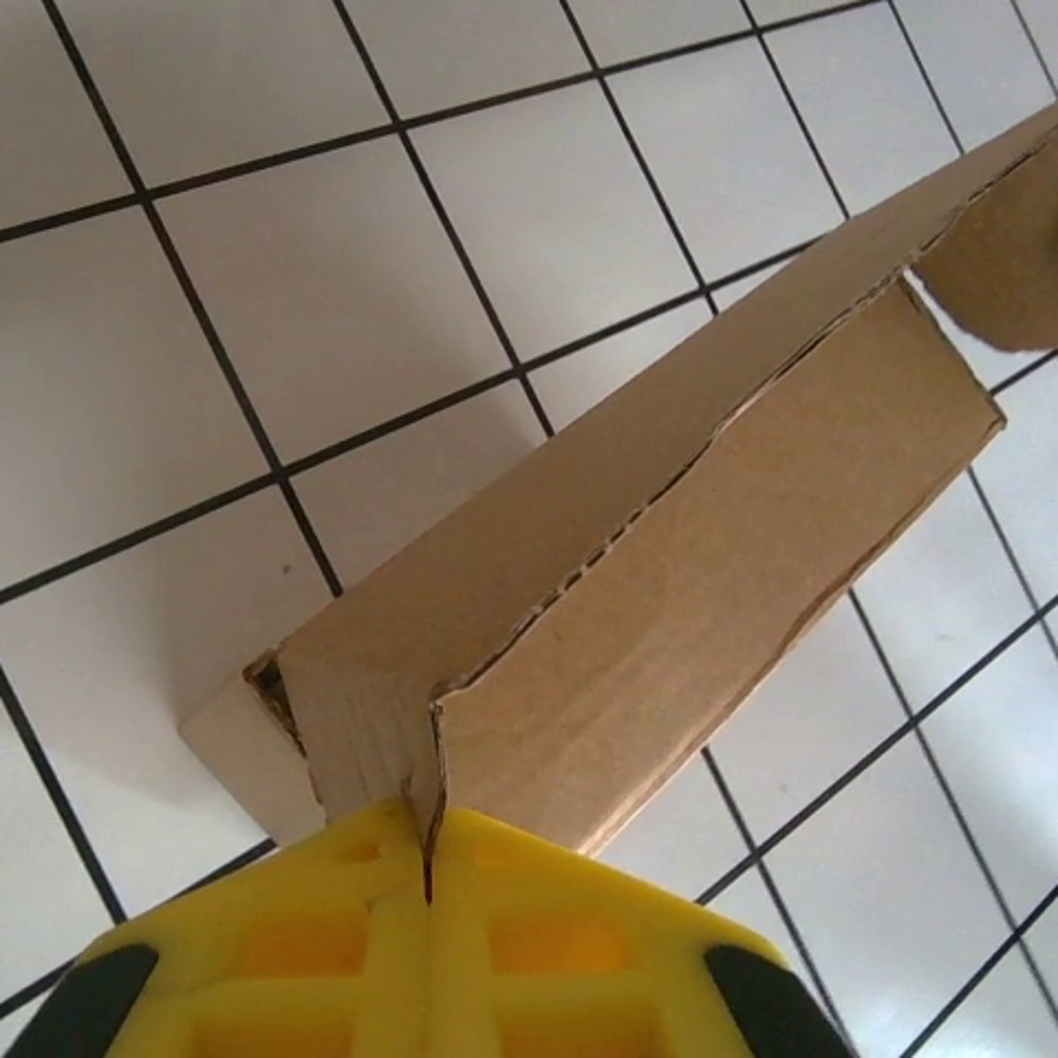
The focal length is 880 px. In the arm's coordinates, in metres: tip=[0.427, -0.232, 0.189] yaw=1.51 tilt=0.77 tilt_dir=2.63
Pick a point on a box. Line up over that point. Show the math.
Box: at (675, 552)
Where the gripper would land: (179, 772)
Offset right in the picture ≈ 0.052 m
Offset up in the picture ≈ 0.039 m
Picture right, in the arm's axes = (cos(yaw), sin(yaw)) = (cos(1.51), sin(1.51)) = (0.061, 0.998)
Picture up, in the arm's axes = (-sin(yaw), cos(yaw)) = (-0.998, 0.061)
Move = offset right × picture right + offset up × picture up = 0.052 × (0.061, 0.998) + 0.039 × (-0.998, 0.061) = (-0.036, 0.054) m
Goal = tip + move = (0.427, -0.232) + (-0.036, 0.054) = (0.391, -0.178) m
Length of the move = √((-0.036)² + 0.054²) = 0.065 m
Already lined up (within 0.02 m)? 0.065 ≥ 0.02, so no
